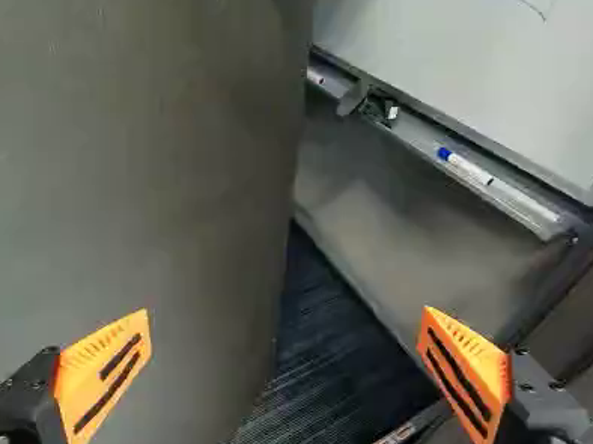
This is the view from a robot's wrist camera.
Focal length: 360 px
- point x=417, y=268-point x=235, y=327 closer to camera: point x=235, y=327
- nearer the camera, point x=526, y=51 or point x=455, y=152: point x=526, y=51
- deeper of point x=279, y=89 and point x=115, y=68: point x=279, y=89
